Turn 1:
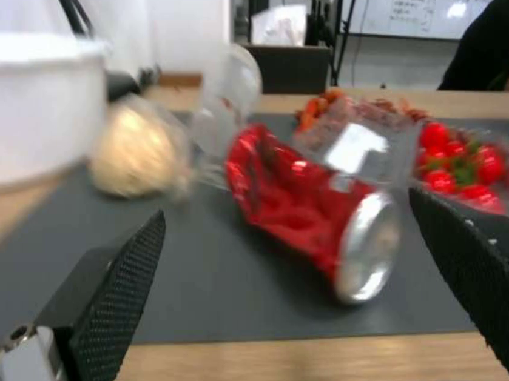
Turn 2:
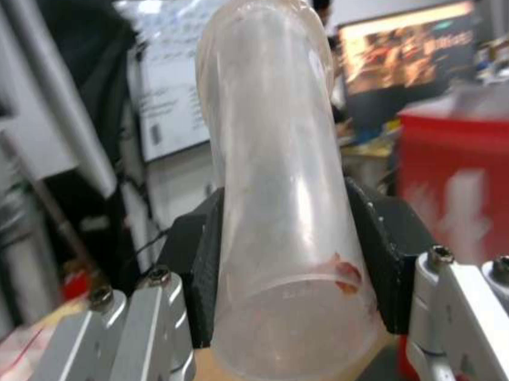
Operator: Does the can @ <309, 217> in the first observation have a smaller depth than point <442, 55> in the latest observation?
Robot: Yes
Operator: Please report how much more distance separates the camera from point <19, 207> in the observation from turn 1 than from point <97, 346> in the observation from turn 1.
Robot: ~20 cm
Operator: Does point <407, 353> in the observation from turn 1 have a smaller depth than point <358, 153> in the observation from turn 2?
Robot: Yes
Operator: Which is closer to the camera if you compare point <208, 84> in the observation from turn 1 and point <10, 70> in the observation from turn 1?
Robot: Point <10, 70> in the observation from turn 1
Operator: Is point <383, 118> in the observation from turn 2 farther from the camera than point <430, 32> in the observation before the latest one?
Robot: No
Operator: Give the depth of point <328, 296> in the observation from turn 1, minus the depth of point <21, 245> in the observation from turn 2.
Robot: -109 cm
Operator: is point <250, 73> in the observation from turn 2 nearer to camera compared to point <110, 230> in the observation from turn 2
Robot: Yes
